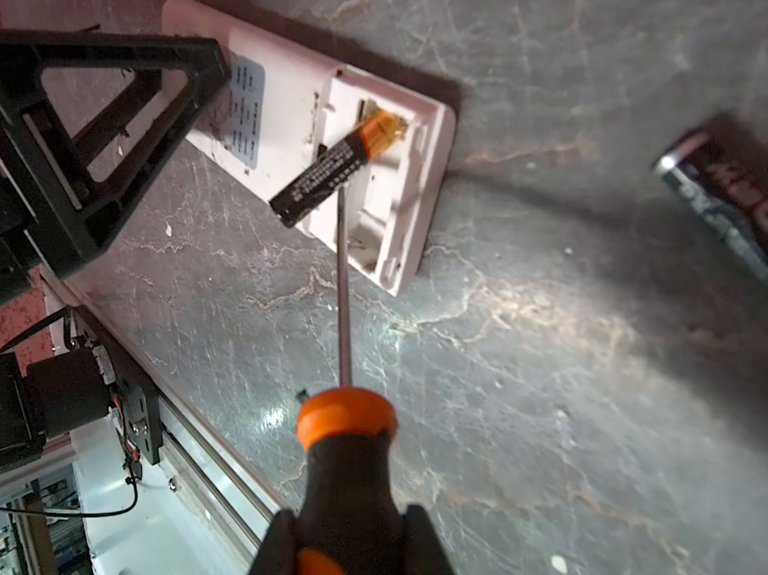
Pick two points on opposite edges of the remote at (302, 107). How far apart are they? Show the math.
True span ≈ 5.4 cm
Opposite edges: (264, 200), (324, 54)
Span in the image = sqrt((324 - 264)^2 + (200 - 54)^2) = 158 px
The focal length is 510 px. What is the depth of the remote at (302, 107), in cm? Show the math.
Distance = focal length * true span / span in the image = 510 * 5.4 / 158 = 17.4 cm
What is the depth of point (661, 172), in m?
0.10
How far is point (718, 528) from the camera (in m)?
0.11
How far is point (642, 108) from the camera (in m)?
0.10
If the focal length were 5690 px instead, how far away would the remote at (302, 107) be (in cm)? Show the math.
Distance = focal length * true span / span in the image = 5690 * 5.4 / 158 = 194.5 cm
